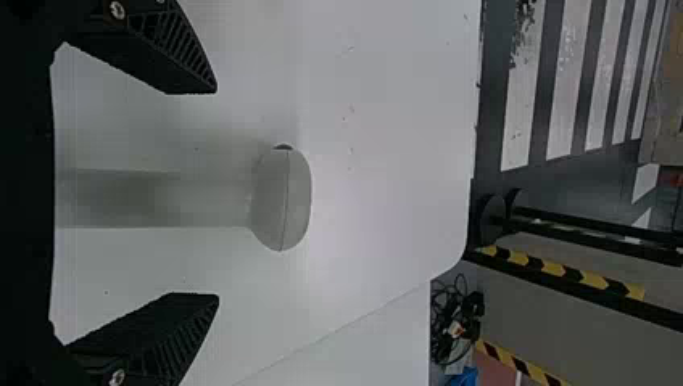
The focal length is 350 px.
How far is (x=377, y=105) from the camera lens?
33.6 cm

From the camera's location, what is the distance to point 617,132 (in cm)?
394.8

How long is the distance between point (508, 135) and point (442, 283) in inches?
40.05

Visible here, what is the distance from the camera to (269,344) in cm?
29.9

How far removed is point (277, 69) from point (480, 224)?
2.02m

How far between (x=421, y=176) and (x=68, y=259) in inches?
12.66

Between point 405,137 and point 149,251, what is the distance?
25.8cm

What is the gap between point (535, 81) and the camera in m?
2.30

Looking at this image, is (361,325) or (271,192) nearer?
(271,192)

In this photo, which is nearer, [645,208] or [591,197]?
[591,197]

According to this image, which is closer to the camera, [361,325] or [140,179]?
[140,179]

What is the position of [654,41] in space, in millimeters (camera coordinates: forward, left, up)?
(4375, -3873, 1899)

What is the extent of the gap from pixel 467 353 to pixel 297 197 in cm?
235.2

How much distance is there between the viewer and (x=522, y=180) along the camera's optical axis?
2.43m

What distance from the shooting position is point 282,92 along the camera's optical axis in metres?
0.27

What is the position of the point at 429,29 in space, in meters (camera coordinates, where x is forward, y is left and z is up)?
(0.368, -0.087, 0.171)

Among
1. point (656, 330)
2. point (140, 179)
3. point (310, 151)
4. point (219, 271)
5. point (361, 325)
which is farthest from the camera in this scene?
point (656, 330)

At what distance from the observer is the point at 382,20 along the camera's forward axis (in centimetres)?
32.3

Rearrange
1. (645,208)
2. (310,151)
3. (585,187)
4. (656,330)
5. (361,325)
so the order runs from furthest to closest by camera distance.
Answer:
(645,208) > (585,187) > (656,330) > (361,325) > (310,151)

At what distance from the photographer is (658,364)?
1.60 meters

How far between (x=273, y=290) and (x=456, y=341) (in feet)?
6.68

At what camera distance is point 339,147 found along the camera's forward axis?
0.31 metres

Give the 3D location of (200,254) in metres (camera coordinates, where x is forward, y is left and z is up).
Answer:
(0.247, 0.104, -0.045)
